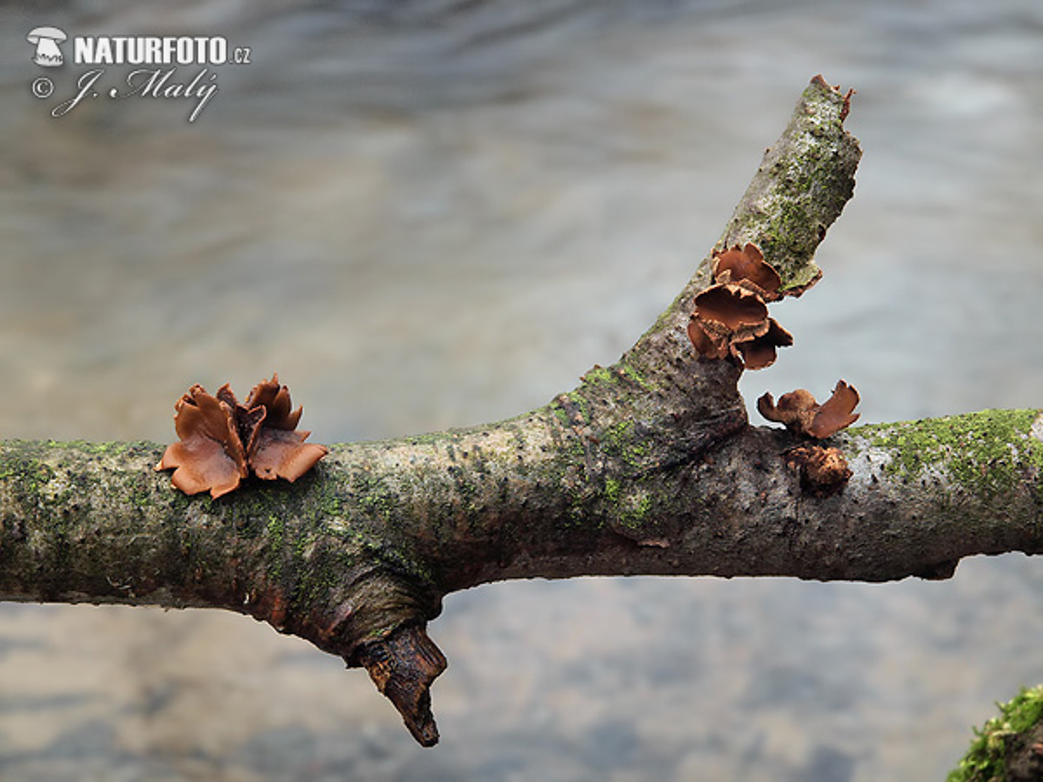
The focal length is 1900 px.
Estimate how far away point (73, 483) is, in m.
0.23
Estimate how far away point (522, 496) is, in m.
0.24
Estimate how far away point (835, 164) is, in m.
0.27
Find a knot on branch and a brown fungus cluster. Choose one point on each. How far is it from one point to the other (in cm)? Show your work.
Knot on branch: at (407, 676), depth ~ 23.5 cm
Brown fungus cluster: at (237, 438), depth ~ 23.2 cm
Gap in the image plane ~ 3.6 cm
Depth gap = 23.5 - 23.2 = 0.3 cm
Distance = sqrt(gap in the image plane**2 + depth gap**2) = sqrt(3.6**2 + 0.3**2) = 3.6 cm
